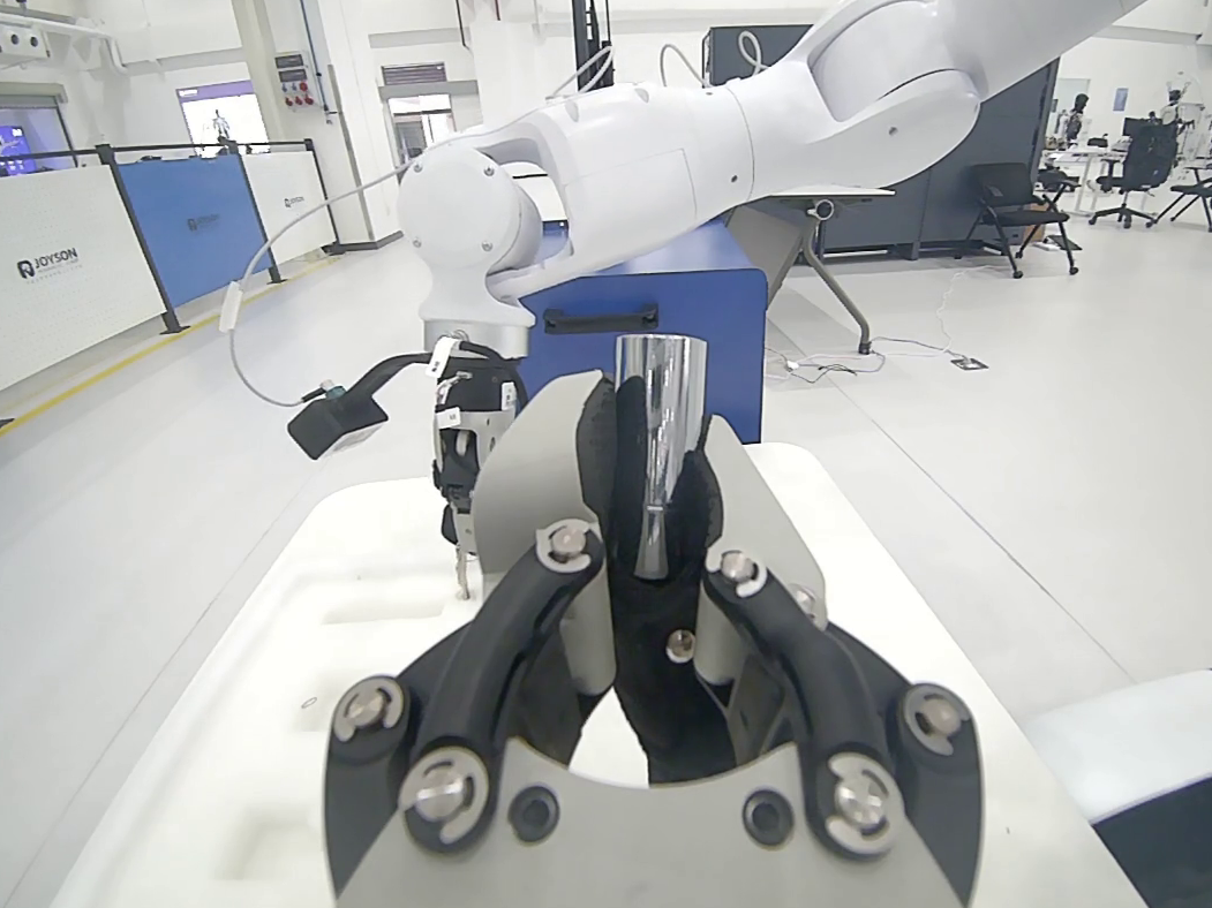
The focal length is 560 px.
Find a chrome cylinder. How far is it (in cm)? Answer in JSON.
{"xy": [664, 384], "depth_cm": 12.5}
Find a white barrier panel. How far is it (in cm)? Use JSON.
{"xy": [54, 269], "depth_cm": 277.9}
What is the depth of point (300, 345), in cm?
321.0
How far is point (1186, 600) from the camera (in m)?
1.228
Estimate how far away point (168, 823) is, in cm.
28.6
